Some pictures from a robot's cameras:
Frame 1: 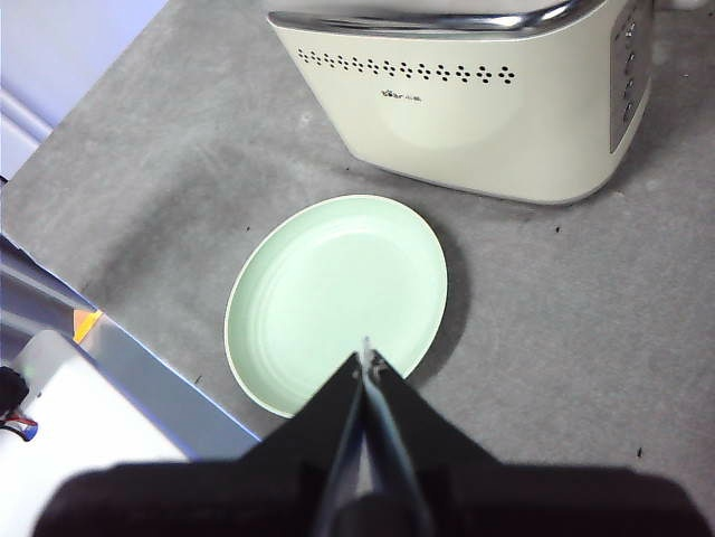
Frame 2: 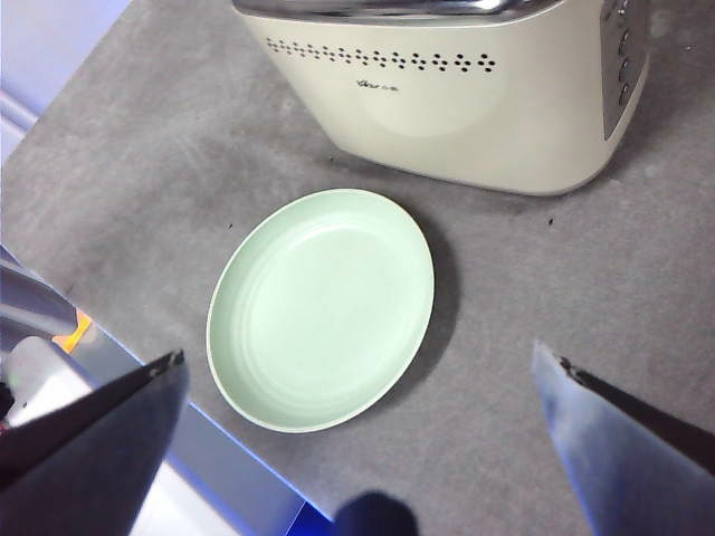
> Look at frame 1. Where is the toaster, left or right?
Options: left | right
right
